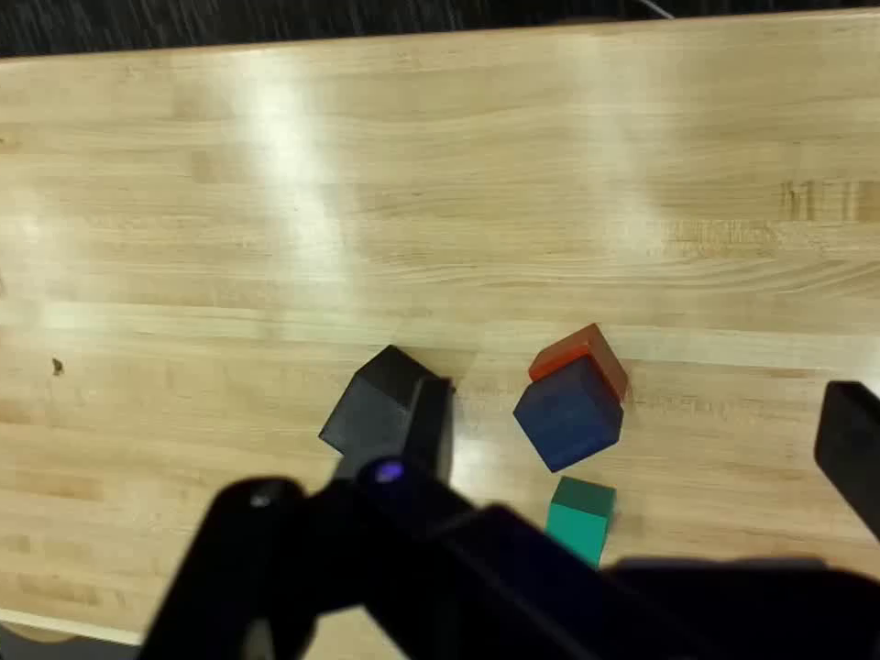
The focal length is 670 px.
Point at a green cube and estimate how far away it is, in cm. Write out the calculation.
Pixel: (581, 502)
Endpoints: (549, 512), (608, 528)
Apparent size = sqrt((608 - 549)^2 + (528 - 512)^2) = 61 px
Real size ≈ 4.6 cm
Distance from the camera = focal length * real size / apparent size = 670 * 4.6 / 61 = 50.5 cm
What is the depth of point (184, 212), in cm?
56.4
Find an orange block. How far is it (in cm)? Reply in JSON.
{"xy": [581, 345], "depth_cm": 47.1}
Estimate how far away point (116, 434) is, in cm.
65.3
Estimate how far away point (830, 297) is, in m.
0.463
